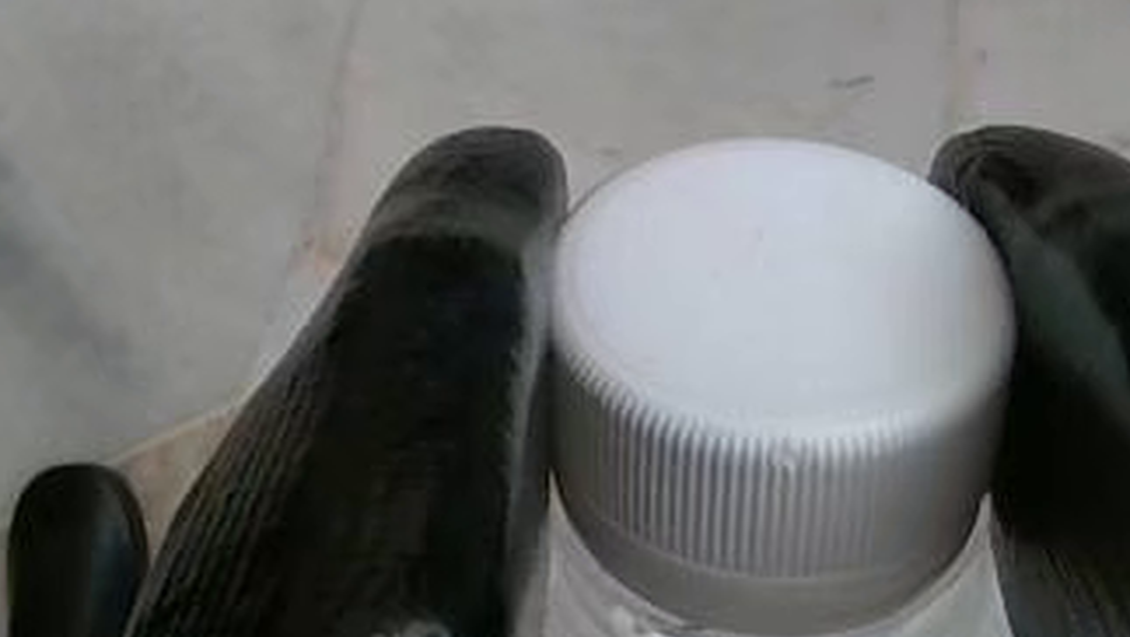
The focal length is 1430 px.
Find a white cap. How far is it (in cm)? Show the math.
Position in the image: (785, 316)
Opposite edges: (783, 141), (783, 631)
Apparent size = 631 − 141 = 490 px
Actual size ≈ 3.0 cm
Distance from the camera = focal length × actual size ÷ apparent size = 1430 × 3.0 ÷ 490 = 8.8 cm
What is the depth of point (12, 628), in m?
0.667
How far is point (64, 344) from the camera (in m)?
0.731
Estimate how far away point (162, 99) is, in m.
0.766
